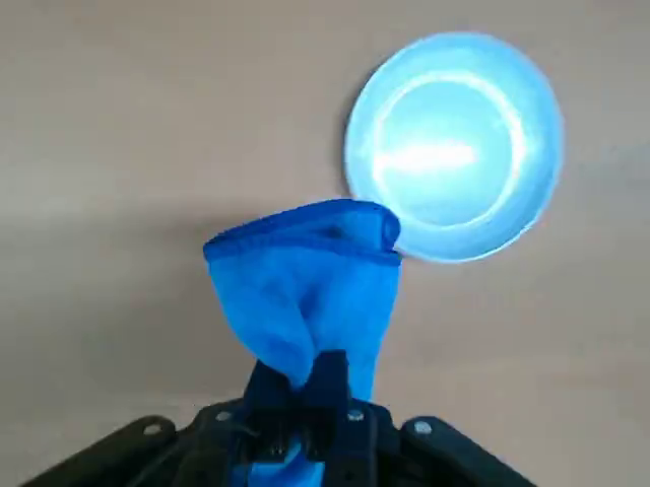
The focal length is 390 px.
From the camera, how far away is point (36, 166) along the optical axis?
33.0cm

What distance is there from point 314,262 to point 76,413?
1.161 ft

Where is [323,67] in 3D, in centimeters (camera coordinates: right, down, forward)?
(-0.4, -15.9, 34.4)

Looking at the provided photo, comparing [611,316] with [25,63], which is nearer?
[25,63]

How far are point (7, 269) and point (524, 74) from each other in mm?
485

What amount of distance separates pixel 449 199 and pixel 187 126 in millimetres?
244

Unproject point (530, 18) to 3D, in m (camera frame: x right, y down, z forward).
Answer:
(0.186, -0.211, 0.358)

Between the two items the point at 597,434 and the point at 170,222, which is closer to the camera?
the point at 170,222

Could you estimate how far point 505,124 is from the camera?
14.29 inches

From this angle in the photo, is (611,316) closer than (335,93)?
No

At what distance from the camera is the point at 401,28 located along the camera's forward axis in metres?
0.35

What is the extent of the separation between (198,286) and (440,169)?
0.25m

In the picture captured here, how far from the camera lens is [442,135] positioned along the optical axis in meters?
0.36

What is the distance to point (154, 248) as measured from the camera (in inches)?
13.78

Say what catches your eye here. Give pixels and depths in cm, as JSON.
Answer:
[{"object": "blue cloth", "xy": [309, 294], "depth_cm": 13.9}]

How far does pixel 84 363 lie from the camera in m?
0.36

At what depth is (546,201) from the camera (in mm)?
359

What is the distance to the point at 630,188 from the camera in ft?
1.29
